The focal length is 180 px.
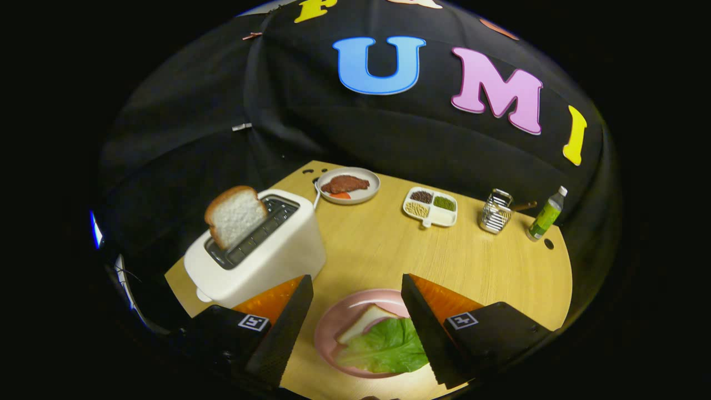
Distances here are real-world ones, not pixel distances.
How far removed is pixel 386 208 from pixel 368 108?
0.416 meters

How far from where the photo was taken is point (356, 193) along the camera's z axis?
1.880 feet

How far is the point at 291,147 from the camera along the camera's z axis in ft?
2.616

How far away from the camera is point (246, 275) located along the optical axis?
15.7cm

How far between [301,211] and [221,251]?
0.437 ft

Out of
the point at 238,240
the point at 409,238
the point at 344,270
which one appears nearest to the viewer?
the point at 238,240

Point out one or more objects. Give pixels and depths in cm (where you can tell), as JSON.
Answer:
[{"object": "bread slice", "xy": [364, 322], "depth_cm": 23.6}, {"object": "pink round plate", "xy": [333, 333], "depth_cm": 22.2}, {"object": "pale wooden tabletop", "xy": [383, 244], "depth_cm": 40.8}, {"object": "white toaster", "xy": [261, 253], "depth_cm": 18.3}, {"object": "green leafy lettuce", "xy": [386, 347]}]

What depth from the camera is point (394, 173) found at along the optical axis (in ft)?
2.305

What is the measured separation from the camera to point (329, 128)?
67.3 cm

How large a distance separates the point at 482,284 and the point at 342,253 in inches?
12.91

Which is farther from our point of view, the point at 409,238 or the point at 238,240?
the point at 409,238

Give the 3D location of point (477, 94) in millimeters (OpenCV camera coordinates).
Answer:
(374, -417, 378)

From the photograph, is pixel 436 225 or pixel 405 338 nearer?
pixel 405 338

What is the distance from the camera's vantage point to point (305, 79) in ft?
1.752

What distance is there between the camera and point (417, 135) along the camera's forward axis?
569 mm

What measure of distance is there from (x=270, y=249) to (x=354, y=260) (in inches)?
8.43

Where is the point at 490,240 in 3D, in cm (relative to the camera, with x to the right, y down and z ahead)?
(36.1, 10.5, 40.7)

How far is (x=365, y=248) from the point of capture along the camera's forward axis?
0.399 meters
